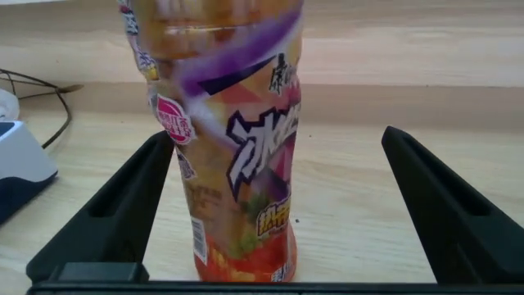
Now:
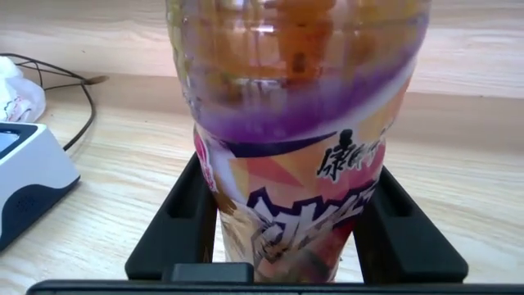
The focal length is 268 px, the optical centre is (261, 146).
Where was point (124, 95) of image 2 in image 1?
[99, 100]
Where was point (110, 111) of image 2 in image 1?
[86, 115]
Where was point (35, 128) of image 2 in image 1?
[12, 124]
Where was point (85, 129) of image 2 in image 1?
[61, 131]
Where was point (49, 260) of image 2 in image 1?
[30, 245]
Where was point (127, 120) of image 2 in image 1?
[103, 122]
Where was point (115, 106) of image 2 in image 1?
[91, 111]
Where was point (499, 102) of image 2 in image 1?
[441, 89]
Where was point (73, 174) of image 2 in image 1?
[50, 168]
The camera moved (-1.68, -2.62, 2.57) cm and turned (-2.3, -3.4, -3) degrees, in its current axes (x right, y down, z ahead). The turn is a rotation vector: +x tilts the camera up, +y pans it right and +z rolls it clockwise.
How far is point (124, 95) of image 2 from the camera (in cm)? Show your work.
In image 1: (99, 100)
Lens distortion: small
With the camera's turn undone = (99, 100) rotated by (2.3, 3.4, 3) degrees = (122, 83)
Parallax in y = 83 − 95 = -12 px
Pixels from centre = 83 − 146 = -63 px
Depth = (focal length × move down − pixels from centre × move ahead) / parallax = (268 × (-2.62) − (-63) × 2.57) / (-12) = (-702.16 − (-161.91)) / (-12) = -540.25 / (-12) = 45.0 cm
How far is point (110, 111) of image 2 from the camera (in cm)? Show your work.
In image 1: (86, 115)
Lens distortion: small
With the camera's turn undone = (86, 115) rotated by (2.3, 3.4, 3) degrees = (109, 97)
Parallax in y = 97 − 111 = -14 px
Pixels from centre = 97 − 146 = -49 px
Depth = (focal length × move down − pixels from centre × move ahead) / parallax = (268 × (-2.62) − (-49) × 2.57) / (-14) = (-702.16 − (-125.93)) / (-14) = -576.23 / (-14) = 41.2 cm
